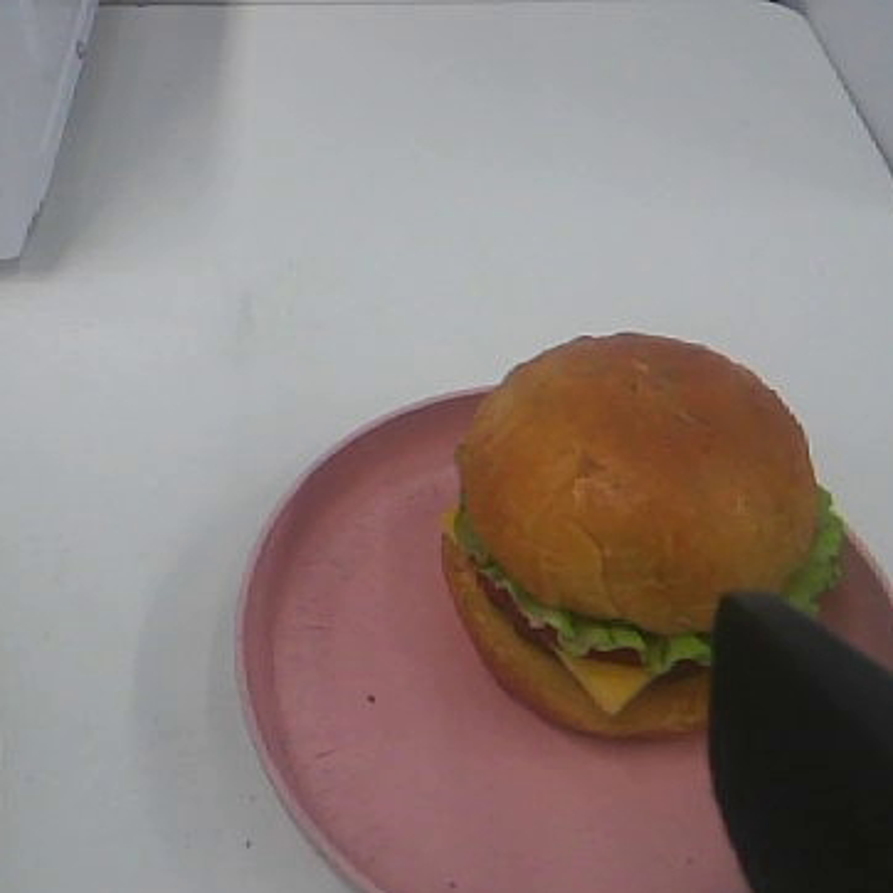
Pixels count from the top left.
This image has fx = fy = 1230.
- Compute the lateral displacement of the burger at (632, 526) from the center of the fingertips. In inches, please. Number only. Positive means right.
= +3
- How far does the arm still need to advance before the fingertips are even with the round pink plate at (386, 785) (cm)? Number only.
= 21
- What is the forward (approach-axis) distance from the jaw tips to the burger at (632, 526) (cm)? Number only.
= 20
